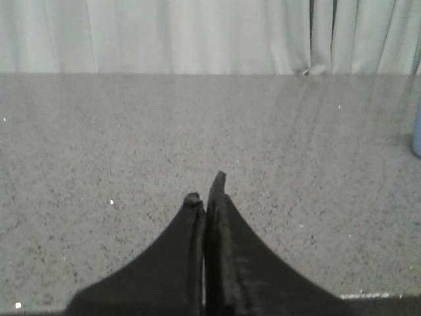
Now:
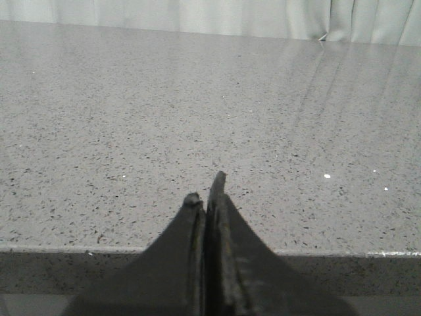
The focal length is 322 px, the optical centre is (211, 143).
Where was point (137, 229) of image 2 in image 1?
hidden
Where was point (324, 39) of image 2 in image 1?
[307, 73]
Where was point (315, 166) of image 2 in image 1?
[291, 218]
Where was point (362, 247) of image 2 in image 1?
hidden
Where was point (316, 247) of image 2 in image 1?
hidden
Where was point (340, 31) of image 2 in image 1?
[321, 66]
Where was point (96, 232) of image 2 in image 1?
hidden
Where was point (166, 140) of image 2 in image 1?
[165, 200]
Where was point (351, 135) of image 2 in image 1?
[324, 183]
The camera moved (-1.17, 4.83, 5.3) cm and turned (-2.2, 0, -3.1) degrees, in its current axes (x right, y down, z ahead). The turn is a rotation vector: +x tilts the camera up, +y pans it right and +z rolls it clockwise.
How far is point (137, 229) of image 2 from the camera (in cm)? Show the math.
Same point in image 1: hidden, so can't triangulate
Estimated depth ≈ 19.8 cm
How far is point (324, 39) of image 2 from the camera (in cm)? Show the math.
Same point in image 1: (307, 73)
Lens distortion: small
Without the rotation = (307, 73) rotated by (2.2, 0, 3.1) degrees = (312, 65)
Parallax in y = 65 − 39 = 26 px
Pixels from centre = 65 − 143 = -78 px
Depth = (focal length × move down − pixels from centre × move ahead) ÷ parallax = (322 × 4.83 − (-78) × 5.3) ÷ 26 = (1555.26 − (-413.4)) ÷ 26 = 1968.66 ÷ 26 = 75.7 cm
